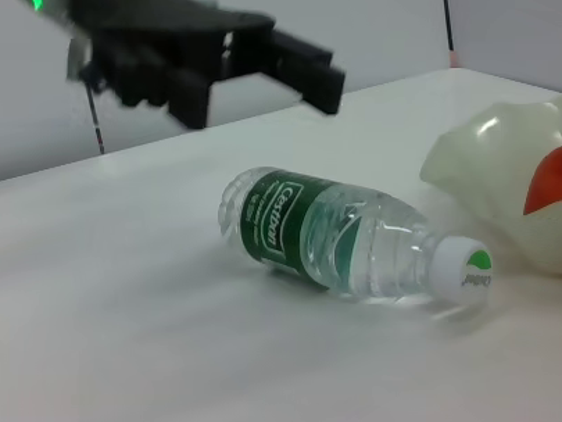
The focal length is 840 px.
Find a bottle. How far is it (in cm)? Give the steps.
Location: (354, 240)
Endpoints: (343, 292), (369, 189)
Size in the image = sqrt((369 - 343)^2 + (292 - 189)^2) = 106 px
True size ≈ 5.9 cm
Depth = focal length * true size / size in the image = 840 * 5.9 / 106 = 46.8 cm
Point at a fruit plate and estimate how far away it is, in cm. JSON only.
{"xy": [484, 161], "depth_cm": 56.0}
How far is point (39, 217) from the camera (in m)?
0.704
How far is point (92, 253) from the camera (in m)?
0.609
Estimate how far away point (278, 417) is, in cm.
38.0
